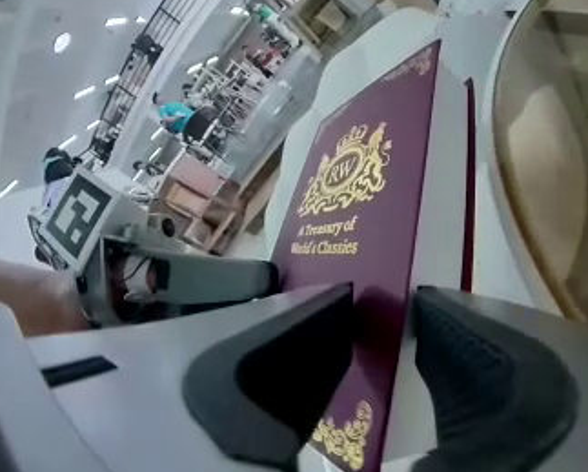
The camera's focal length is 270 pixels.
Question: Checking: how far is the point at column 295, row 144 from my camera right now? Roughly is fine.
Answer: 84 cm.

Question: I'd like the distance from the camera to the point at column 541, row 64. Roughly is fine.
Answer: 17 cm.

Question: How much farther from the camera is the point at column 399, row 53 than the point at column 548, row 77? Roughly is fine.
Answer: 28 cm.

